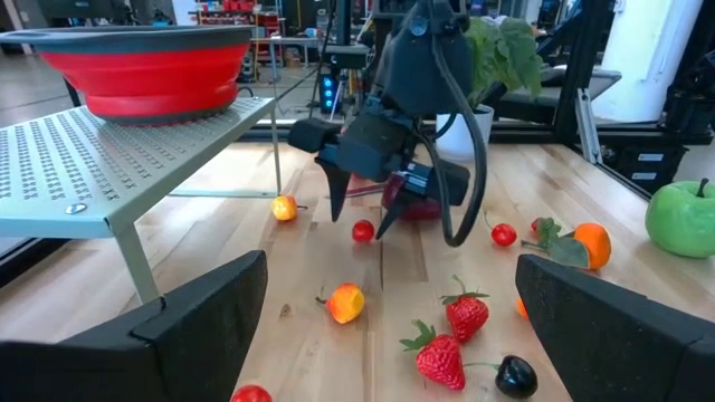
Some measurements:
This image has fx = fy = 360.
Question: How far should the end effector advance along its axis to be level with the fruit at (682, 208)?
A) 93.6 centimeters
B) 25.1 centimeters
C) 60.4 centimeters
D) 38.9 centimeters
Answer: B

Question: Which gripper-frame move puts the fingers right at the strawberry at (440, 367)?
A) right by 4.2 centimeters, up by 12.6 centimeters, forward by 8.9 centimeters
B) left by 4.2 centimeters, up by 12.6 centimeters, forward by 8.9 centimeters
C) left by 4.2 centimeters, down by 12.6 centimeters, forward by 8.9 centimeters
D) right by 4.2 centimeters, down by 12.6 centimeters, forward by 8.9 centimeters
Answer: D

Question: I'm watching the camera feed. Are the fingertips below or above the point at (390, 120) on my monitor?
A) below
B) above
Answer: A

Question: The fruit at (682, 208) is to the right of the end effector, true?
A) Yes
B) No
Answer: A

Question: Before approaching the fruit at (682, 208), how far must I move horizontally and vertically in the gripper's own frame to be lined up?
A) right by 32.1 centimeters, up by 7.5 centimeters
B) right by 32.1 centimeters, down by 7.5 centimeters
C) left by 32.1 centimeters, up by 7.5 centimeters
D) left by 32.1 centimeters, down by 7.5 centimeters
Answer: B

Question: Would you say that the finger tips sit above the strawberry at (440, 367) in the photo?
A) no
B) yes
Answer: B

